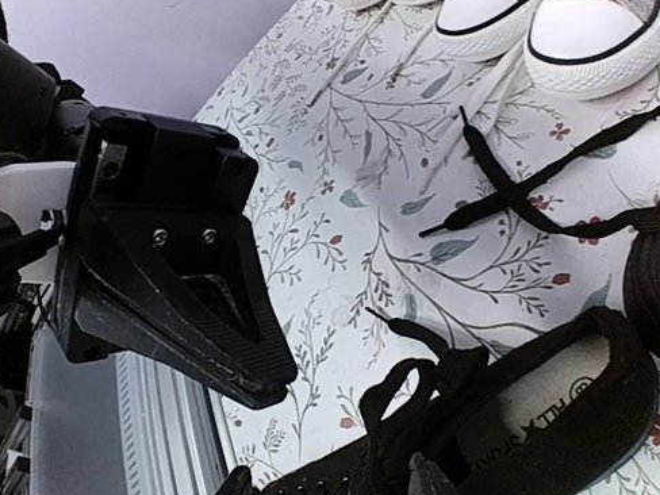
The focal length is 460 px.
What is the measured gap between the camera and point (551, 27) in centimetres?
21.8

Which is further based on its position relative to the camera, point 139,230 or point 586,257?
point 586,257

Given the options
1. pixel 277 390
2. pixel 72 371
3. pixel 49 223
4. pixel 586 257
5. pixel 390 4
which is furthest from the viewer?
pixel 72 371

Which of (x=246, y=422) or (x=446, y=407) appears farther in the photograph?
(x=246, y=422)

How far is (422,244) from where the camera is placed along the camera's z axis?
281 mm

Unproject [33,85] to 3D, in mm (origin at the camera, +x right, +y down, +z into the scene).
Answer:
(-133, -73, 168)

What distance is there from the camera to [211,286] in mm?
172

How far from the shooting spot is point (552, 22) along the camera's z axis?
218 mm

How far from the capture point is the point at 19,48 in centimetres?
55.4

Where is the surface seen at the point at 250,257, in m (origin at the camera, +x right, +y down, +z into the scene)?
(-0.030, 0.004, 0.171)

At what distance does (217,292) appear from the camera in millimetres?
171

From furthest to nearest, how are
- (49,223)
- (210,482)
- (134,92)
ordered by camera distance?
(134,92)
(210,482)
(49,223)

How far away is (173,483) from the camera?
34.9 centimetres

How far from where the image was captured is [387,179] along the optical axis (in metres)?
0.33

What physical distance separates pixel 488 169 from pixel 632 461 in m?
0.18

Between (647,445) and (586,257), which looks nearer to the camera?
(647,445)

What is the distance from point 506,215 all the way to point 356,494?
0.17 meters

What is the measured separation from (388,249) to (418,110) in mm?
114

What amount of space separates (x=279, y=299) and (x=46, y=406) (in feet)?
1.96

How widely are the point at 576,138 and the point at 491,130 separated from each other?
60mm

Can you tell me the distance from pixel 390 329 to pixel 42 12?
0.67 m

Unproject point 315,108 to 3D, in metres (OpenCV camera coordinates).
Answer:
(-0.014, -0.134, 0.434)

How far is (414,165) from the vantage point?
0.31 m
